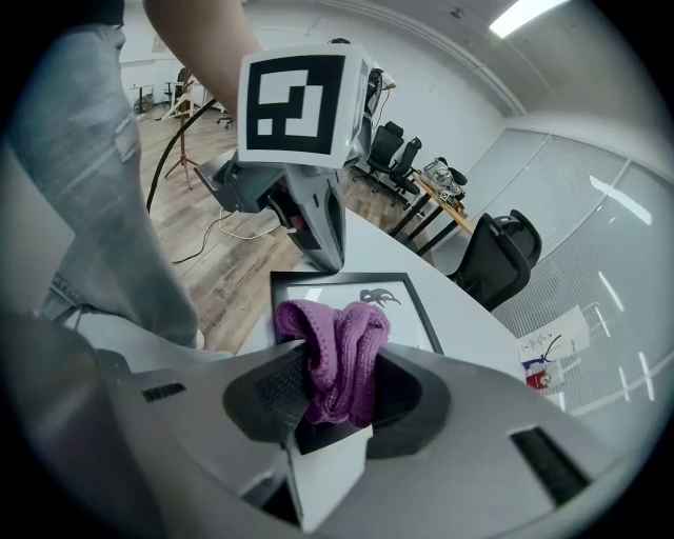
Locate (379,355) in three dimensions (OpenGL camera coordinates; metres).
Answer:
(0.022, -0.050, -0.080)

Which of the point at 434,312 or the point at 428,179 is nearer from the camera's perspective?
the point at 434,312

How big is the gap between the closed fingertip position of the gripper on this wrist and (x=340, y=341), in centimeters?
2.4

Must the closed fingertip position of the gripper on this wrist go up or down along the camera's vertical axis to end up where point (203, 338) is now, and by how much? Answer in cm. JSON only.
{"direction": "down", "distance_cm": 30.5}

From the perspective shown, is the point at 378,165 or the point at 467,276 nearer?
the point at 467,276

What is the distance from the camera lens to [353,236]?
26.7 cm

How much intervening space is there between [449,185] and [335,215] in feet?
5.332

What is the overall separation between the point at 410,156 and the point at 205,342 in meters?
3.432

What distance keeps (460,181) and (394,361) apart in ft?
5.974

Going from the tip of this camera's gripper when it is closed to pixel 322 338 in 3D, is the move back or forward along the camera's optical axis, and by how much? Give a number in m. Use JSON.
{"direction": "back", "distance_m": 0.022}

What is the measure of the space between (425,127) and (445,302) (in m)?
3.354

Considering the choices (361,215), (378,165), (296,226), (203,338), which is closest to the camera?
(296,226)

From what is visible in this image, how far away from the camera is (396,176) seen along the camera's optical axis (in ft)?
8.366

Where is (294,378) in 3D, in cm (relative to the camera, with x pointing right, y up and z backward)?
(-2.4, -6.0, -7.2)

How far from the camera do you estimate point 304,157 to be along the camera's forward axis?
0.254 feet

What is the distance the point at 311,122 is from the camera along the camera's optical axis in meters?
0.065

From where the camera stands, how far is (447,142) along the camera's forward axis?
2099 mm

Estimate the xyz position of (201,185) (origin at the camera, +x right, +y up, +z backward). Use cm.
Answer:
(-129.1, 74.2, -112.2)

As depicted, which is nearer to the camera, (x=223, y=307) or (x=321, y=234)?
(x=321, y=234)

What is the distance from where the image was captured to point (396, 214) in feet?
8.339

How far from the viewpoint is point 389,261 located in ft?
0.892

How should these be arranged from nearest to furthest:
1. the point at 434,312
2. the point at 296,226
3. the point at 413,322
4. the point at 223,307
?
the point at 296,226 < the point at 413,322 < the point at 434,312 < the point at 223,307

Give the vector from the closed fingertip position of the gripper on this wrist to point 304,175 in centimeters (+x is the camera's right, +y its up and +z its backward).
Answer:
(-1.8, 11.9, 0.0)

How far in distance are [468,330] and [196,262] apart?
1.275 m

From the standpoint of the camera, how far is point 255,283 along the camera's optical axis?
89.7 cm

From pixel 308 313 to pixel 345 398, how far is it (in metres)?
0.055

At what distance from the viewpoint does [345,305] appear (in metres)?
0.172
